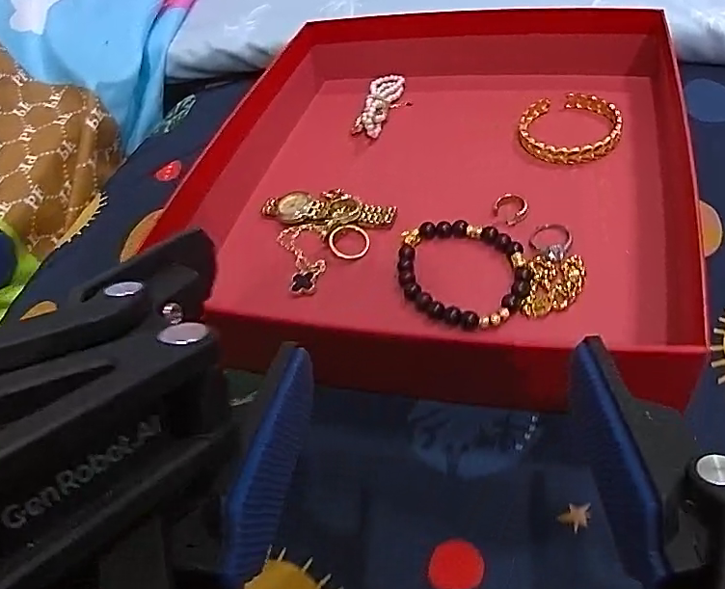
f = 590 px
> Determine the additional camera distance of the gold watch at (327, 209) over the red tray at (457, 381).
10.3 centimeters
> What's the spatial distance between the gold watch at (327, 209) and point (720, 296)?
20.1 centimeters
> From where this photo was taken, how far away is point (556, 66)?
34.4 centimeters
> how far away is point (402, 172) from the camera in this shot
32.9 centimeters
> Find out if point (523, 255) is farther than 20 centimeters from the camera
Answer yes or no.
yes
> Please compare point (111, 54) and point (275, 259) and say which is nearer to the camera.
point (275, 259)
> Compute the depth of point (665, 310) in camera coordinates.
22.8 centimeters
